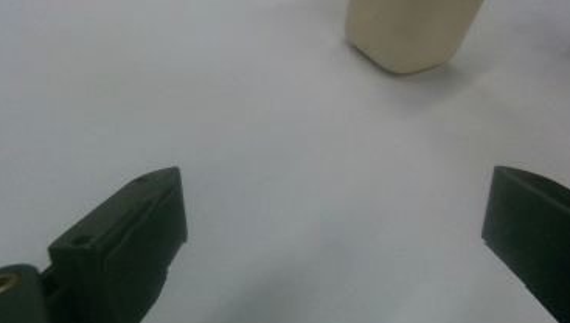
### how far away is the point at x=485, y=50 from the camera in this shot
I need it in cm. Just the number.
31.6

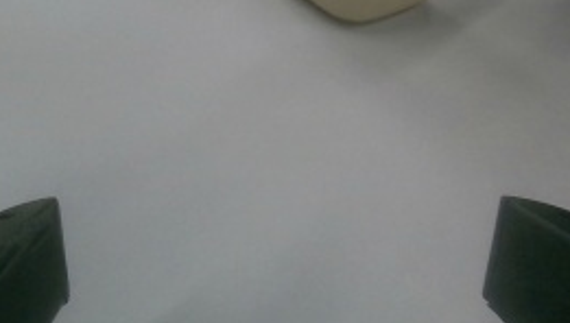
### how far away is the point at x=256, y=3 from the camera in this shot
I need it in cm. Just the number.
26.3

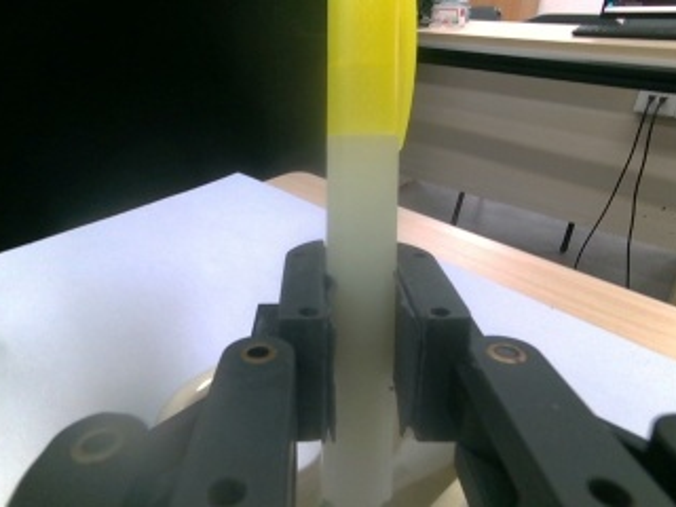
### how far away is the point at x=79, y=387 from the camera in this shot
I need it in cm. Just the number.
27.6

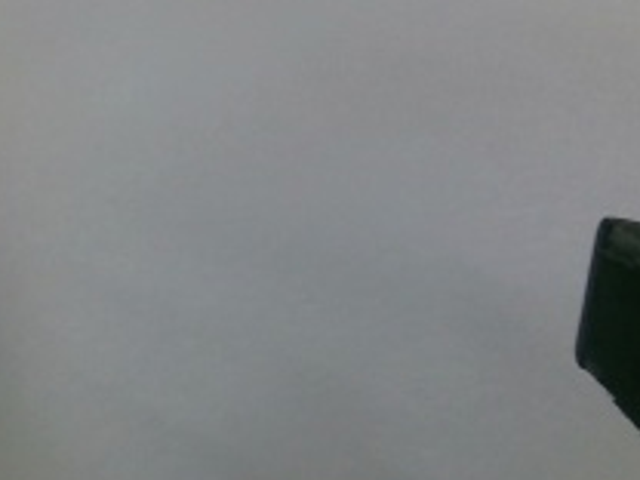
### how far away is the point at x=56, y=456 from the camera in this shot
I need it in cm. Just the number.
13.1

